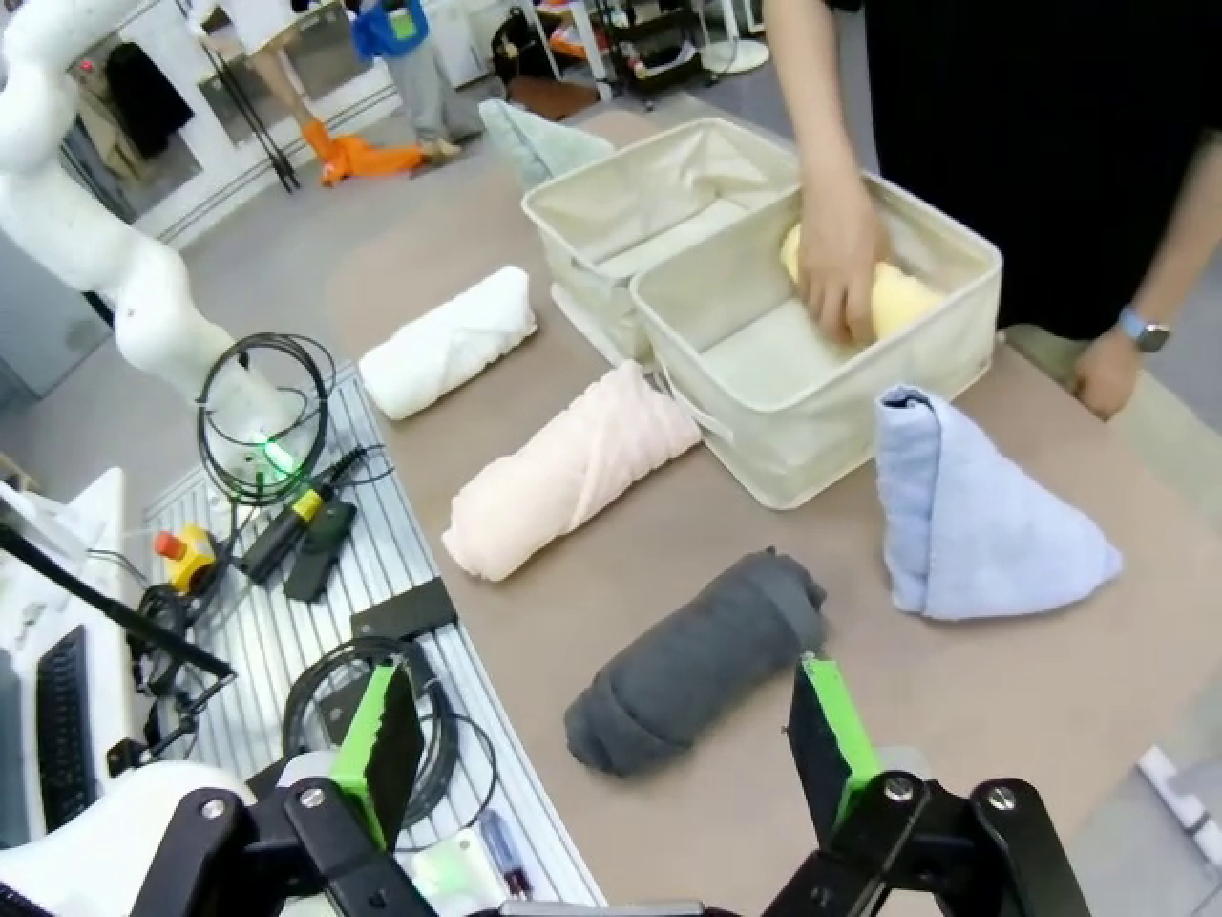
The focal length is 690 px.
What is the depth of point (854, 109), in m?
2.57
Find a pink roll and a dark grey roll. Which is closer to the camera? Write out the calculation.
Pink roll: pixel (621, 430), depth ≈ 60.5 cm
Dark grey roll: pixel (749, 625), depth ≈ 46.3 cm
Comparison: 46.3 < 60.5
Closer to the camera: dark grey roll
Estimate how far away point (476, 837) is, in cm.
62.0
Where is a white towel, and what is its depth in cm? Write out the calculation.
Location: (443, 348)
Edges: (371, 394), (528, 292)
Size in pixels = √((528 - 371)² + (394 - 292)²) = 187 px
True size ≈ 20.9 cm
Distance from the camera = focal length · true size / size in pixels = 690 · 20.9 / 187 = 77.1 cm
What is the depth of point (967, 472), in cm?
40.4
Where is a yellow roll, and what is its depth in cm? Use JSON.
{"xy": [902, 297], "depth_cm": 56.6}
